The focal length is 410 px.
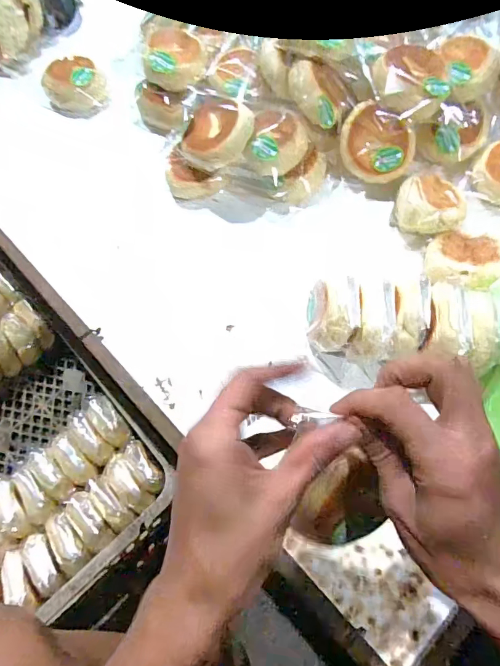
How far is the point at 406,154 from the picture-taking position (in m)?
0.540

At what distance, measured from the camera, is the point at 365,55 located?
1.745 feet

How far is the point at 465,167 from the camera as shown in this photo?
1.858 feet

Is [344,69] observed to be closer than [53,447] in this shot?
Yes

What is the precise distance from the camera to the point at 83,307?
1.697 feet

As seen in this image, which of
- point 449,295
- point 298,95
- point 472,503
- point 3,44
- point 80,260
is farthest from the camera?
point 3,44

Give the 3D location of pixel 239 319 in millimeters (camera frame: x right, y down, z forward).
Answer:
(-13, -18, 540)

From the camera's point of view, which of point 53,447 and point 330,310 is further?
point 53,447

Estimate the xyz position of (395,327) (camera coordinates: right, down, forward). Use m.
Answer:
(0.148, -0.005, 0.419)

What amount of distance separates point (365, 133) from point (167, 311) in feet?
1.137

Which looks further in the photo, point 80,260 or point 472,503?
point 80,260

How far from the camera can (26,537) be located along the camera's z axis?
1.906 ft

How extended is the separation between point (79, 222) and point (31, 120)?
22.5 centimetres

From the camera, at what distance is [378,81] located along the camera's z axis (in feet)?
1.752

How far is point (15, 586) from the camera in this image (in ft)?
1.793

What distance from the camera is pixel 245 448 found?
211mm

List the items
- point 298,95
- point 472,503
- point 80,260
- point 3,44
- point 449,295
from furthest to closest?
point 3,44 > point 80,260 > point 298,95 > point 449,295 > point 472,503

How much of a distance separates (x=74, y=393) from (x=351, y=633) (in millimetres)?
573

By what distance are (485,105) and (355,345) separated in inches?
15.72

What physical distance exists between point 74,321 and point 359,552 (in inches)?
16.02

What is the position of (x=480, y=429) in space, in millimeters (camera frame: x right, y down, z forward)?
(117, 49, 209)

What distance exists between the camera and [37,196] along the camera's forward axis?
620mm

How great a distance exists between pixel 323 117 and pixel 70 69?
1.271 feet
